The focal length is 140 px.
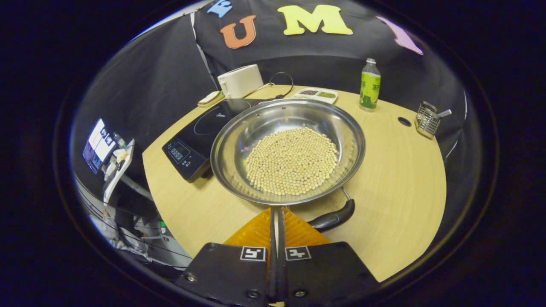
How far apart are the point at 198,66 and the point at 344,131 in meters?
1.014

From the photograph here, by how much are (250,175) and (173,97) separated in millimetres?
1118

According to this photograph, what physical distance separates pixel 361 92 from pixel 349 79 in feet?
0.805

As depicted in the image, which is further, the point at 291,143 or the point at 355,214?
the point at 291,143

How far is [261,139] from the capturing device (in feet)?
1.027

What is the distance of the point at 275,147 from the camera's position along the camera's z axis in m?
0.291

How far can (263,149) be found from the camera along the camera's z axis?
0.295 metres

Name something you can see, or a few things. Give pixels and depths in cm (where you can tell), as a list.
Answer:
- white toaster (240, 81): 52.3 cm
- screen (100, 145)
- green bottle (370, 85): 28.2 cm
- steel pot (256, 127): 31.3 cm
- wire utensil holder (428, 119)
- compartment tray (318, 94): 47.6 cm

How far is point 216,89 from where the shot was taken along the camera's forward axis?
79.4cm

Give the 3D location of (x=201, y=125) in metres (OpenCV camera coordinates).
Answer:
(-0.237, -0.116, 0.384)

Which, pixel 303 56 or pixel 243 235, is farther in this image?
pixel 303 56

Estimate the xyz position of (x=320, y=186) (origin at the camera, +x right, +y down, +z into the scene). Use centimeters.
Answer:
(7.7, 5.6, 21.1)

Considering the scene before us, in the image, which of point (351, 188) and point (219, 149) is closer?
point (351, 188)

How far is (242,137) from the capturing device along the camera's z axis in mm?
299

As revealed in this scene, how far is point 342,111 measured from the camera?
0.237 m

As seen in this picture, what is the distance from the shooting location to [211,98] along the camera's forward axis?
60.5cm

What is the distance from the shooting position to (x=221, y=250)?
0.198ft

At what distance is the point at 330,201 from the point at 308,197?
0.048 meters
